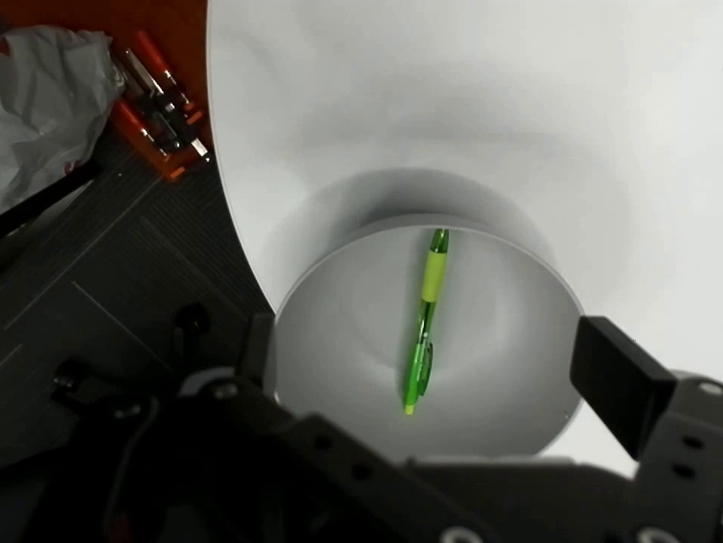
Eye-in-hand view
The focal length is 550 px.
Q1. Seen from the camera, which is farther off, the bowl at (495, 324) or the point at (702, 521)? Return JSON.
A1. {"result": "bowl at (495, 324)"}

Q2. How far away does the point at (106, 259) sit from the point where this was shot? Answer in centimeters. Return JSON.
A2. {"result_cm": 112.8}

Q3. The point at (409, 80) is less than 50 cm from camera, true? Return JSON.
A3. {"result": true}

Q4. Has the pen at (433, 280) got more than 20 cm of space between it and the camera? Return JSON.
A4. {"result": true}

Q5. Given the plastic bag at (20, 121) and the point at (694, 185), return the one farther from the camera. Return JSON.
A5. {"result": "plastic bag at (20, 121)"}

